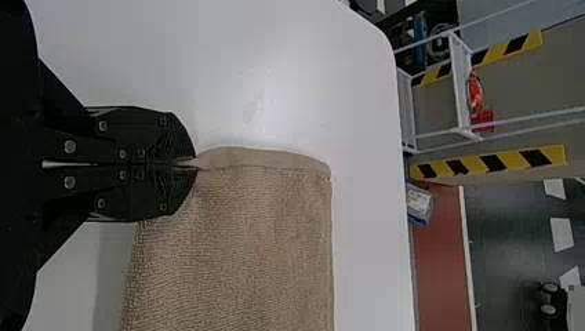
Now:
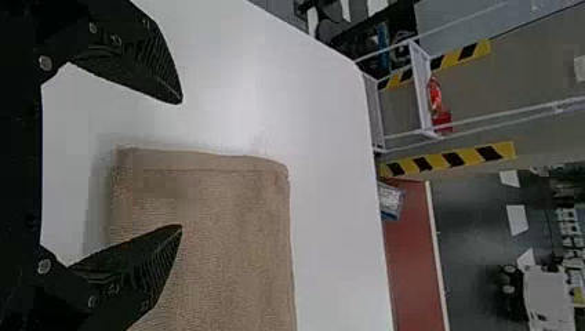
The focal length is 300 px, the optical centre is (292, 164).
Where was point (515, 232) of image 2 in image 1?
[558, 248]
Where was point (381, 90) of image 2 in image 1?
[415, 86]
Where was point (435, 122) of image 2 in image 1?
[474, 121]
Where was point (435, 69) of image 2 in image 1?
[476, 64]
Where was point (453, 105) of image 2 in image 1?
[495, 103]
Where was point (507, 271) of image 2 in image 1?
[547, 289]
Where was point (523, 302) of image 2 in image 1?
[566, 324]
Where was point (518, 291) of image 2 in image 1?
[559, 312]
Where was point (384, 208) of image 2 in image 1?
[412, 212]
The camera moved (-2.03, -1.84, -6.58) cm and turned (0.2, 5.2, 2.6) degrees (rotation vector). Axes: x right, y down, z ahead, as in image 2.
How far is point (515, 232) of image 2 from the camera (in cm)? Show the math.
In image 1: (558, 248)
Lens distortion: small
Without the rotation = (558, 248) rotated by (-0.2, -5.2, -2.6) degrees = (516, 232)
Shift in x = 516 - 515 = 1 px, too small to triangulate
Estimated depth ≈ 540.2 cm
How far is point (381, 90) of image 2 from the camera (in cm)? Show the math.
In image 1: (415, 86)
Lens distortion: small
Without the rotation = (415, 86) rotated by (-0.2, -5.2, -2.6) degrees = (381, 85)
Shift in y = 85 - 90 = -5 px, too small to triangulate
Estimated depth ≈ 217.4 cm
